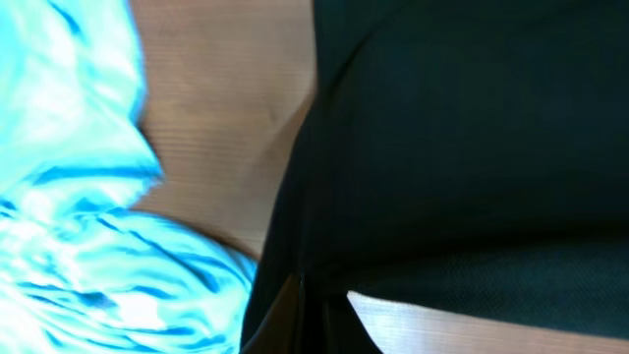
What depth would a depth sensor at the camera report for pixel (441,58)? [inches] 10.9 in
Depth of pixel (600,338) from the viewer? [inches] 12.6 in
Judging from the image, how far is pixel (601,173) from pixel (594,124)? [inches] 1.7 in
